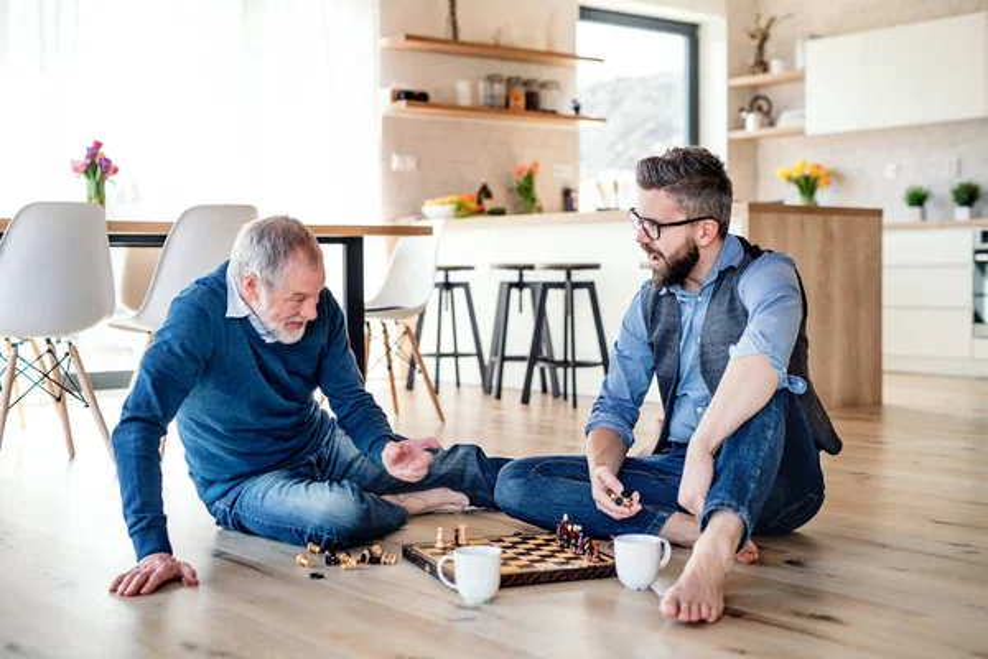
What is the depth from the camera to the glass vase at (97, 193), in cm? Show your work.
Edge pixels: (102, 179), (102, 207)
True size parallel to the image plane ≈ 10.1 cm
Size in pixels = 207 − 179 = 28 px
Focal length ≈ 1310 px
Distance from the camera = focal length × true size / size in pixels = 1310 × 10.1 / 28 = 472.5 cm
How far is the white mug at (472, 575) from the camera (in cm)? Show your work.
Edge pixels: (437, 575), (500, 575)
True size parallel to the image plane ≈ 10.7 cm
Size in pixels = 500 − 437 = 63 px
Distance from the camera = focal length × true size / size in pixels = 1310 × 10.7 / 63 = 222.5 cm
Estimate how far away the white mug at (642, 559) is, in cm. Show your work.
Edge pixels: (613, 554), (671, 554)
True size parallel to the image plane ≈ 10.3 cm
Size in pixels = 671 − 613 = 58 px
Distance from the camera = focal length × true size / size in pixels = 1310 × 10.3 / 58 = 232.6 cm
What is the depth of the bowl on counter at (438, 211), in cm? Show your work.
Edge pixels: (421, 211), (455, 211)
True size parallel to the image plane ≈ 18.5 cm
Size in pixels = 455 − 421 = 34 px
Distance from the camera = focal length × true size / size in pixels = 1310 × 18.5 / 34 = 712.8 cm
